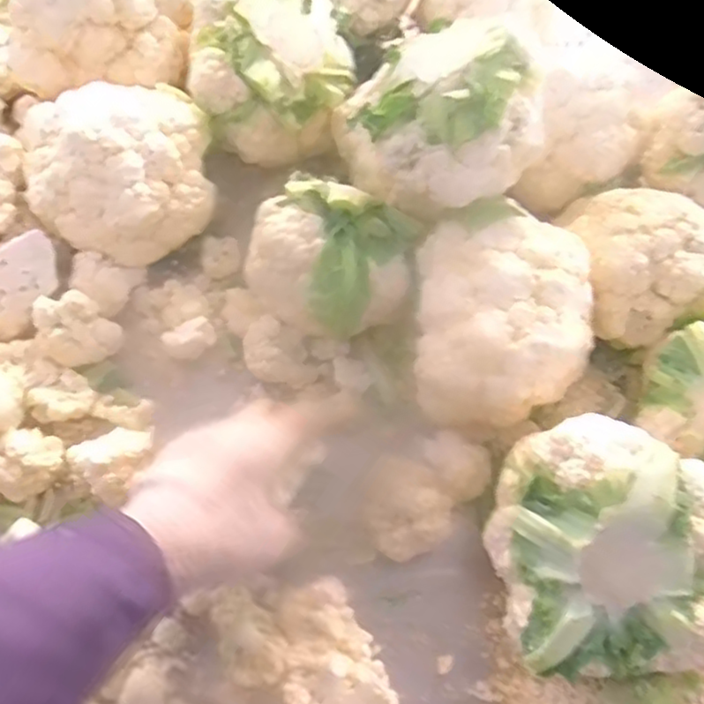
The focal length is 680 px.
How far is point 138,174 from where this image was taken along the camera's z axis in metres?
0.533

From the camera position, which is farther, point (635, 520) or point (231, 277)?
point (231, 277)

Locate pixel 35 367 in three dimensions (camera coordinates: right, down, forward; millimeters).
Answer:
(-250, 12, 542)

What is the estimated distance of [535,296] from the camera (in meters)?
0.472

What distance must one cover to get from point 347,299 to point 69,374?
0.772ft

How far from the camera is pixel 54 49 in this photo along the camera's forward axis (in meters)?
0.596

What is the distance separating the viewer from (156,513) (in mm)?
398

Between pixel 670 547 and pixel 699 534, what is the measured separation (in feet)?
0.079

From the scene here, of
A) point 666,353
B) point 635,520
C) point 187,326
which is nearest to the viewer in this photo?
point 635,520

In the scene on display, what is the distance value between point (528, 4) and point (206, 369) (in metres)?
0.450

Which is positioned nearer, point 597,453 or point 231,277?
point 597,453

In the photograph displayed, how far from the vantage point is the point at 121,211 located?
1.758 ft

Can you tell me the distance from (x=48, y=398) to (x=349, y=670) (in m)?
0.302

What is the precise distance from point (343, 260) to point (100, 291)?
0.207m

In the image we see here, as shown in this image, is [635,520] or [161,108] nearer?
[635,520]

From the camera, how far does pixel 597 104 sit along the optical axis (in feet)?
1.895

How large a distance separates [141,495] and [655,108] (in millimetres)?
523

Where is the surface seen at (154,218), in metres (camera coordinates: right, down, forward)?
(-0.159, -0.108, 0.551)

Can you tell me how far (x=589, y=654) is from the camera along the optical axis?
416 mm

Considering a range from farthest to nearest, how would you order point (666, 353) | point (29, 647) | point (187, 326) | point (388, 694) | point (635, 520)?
point (187, 326), point (666, 353), point (388, 694), point (635, 520), point (29, 647)

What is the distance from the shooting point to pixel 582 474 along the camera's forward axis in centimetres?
43.2

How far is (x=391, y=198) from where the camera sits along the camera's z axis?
1.889 feet

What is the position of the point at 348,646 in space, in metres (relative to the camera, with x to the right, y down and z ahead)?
(-0.003, 0.201, 0.467)
